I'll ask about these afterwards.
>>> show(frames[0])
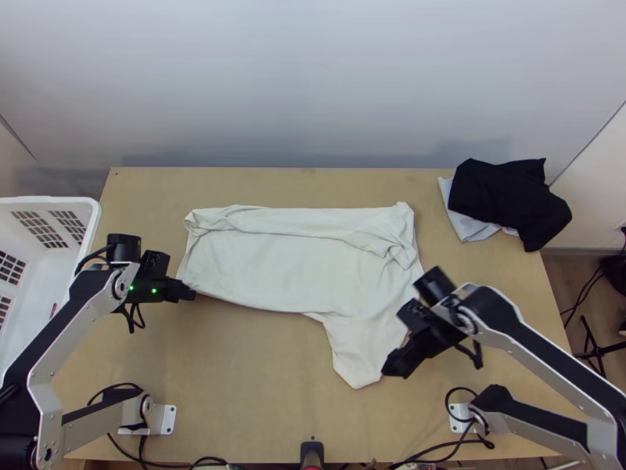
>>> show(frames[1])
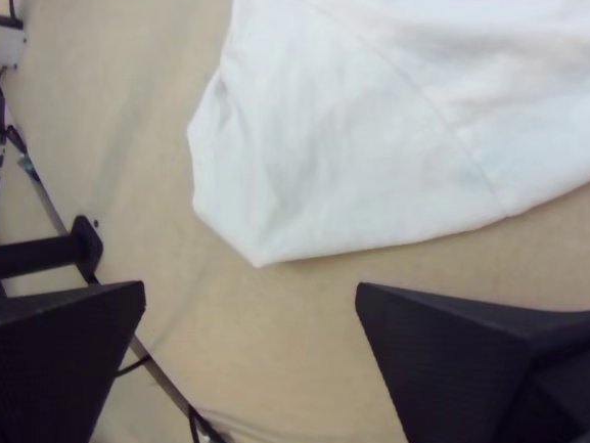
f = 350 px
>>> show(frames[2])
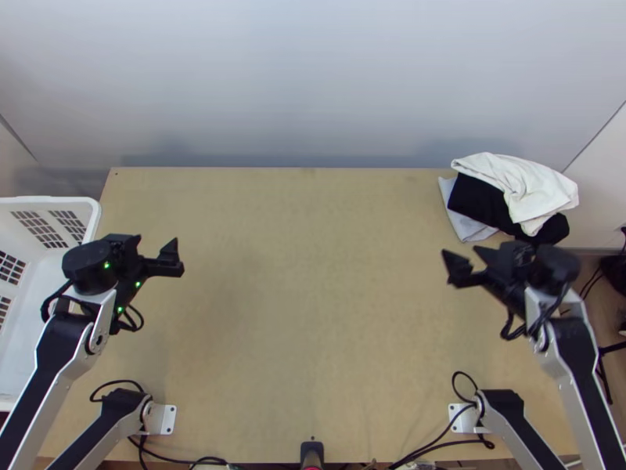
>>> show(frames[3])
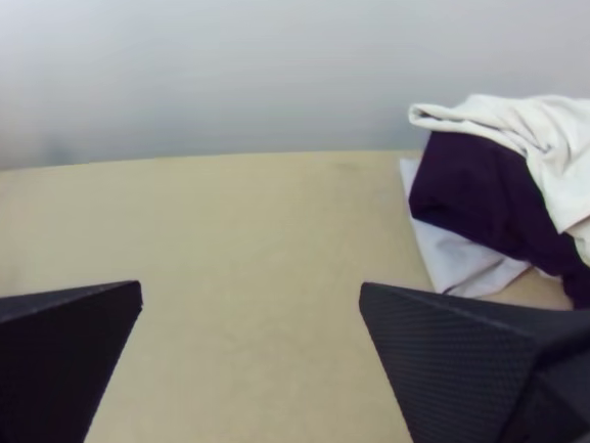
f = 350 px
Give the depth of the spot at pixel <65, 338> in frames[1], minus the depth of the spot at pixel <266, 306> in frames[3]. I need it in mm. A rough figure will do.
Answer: -282 mm.
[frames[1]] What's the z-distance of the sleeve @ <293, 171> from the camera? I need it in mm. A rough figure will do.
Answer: 168 mm.
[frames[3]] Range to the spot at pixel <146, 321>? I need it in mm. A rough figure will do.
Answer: 341 mm.
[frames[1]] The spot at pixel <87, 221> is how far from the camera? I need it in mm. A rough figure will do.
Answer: 276 mm.
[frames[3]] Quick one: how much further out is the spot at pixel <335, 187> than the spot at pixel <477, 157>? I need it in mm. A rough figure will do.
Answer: 166 mm.
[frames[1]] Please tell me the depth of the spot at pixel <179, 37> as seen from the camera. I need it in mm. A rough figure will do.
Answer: 211 mm.
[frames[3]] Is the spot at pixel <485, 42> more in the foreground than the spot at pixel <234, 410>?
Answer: Nope.
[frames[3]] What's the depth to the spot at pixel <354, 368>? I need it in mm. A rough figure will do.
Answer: 284 mm.
